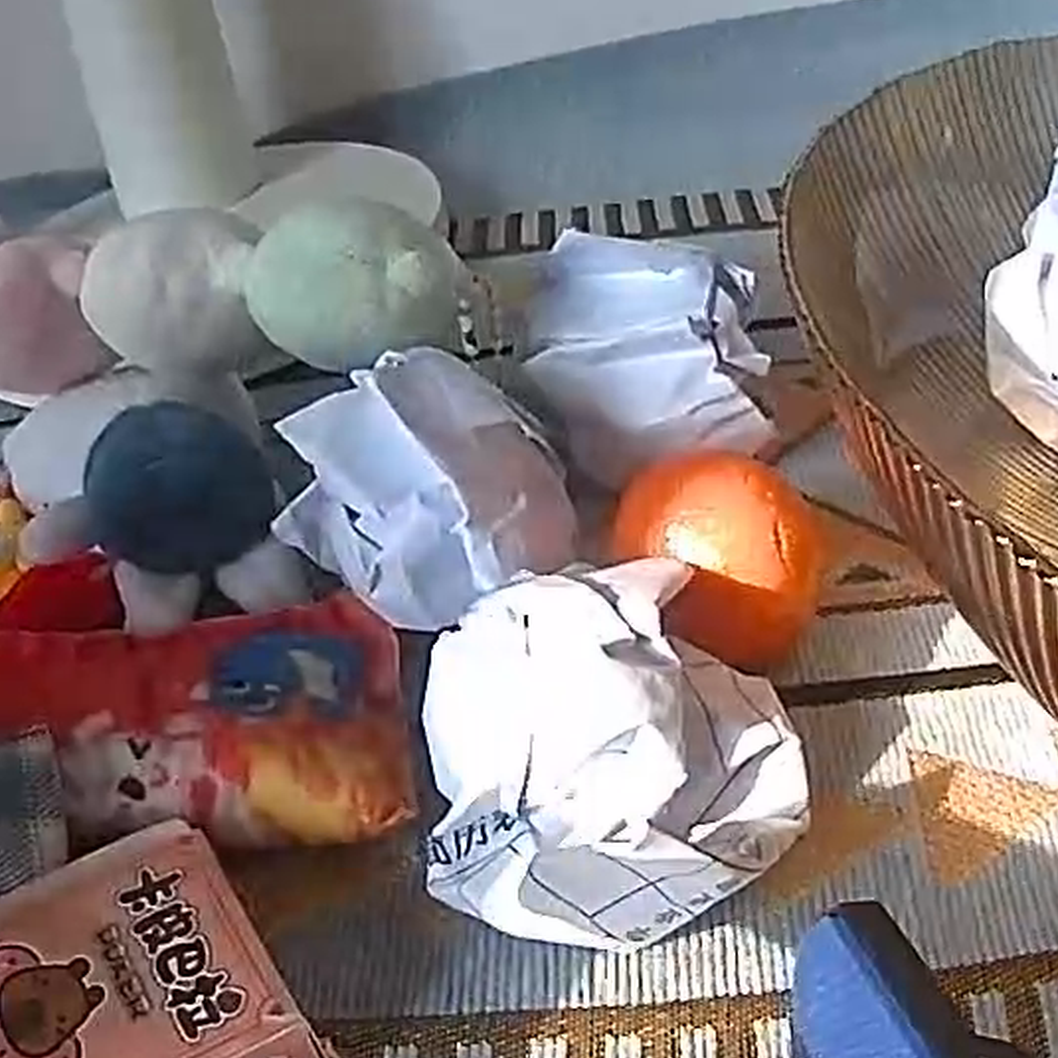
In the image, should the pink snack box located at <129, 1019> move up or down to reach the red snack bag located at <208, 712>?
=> up
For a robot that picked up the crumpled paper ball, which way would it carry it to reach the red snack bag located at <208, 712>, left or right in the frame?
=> left
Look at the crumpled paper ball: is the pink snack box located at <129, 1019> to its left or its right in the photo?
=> left
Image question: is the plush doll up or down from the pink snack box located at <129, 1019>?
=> up
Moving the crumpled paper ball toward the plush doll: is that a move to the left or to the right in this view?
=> left
